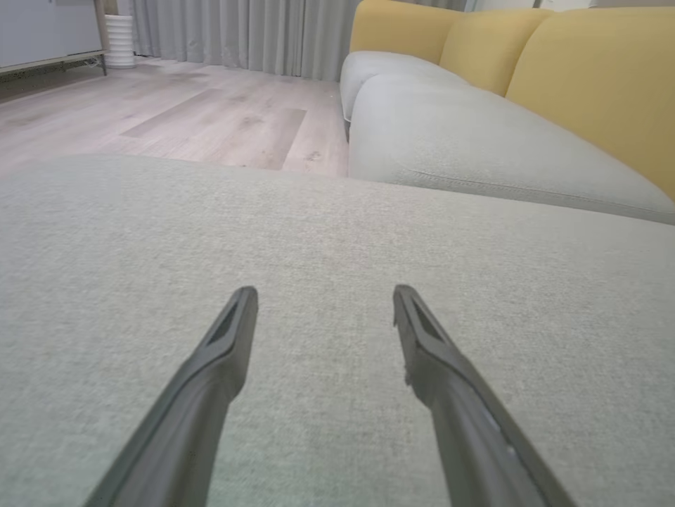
Order the surface at x=283, y=386 and the wooden floor seen at x=155, y=120 by distance to the camera: which is closest? surface at x=283, y=386
Find the distance between the surface at x=529, y=390 and the camera. [centimetres] 16
If I'm looking through this camera, how far away is the surface at x=78, y=349? [centimetres] 15
Compare the depth of the surface at x=60, y=413 and the surface at x=21, y=26; which is closer to the camera? surface at x=60, y=413
From the camera, how far is the surface at x=290, y=41? [centimetres] 315
Give me the range from the camera to the surface at x=220, y=478. [centimetres] 12
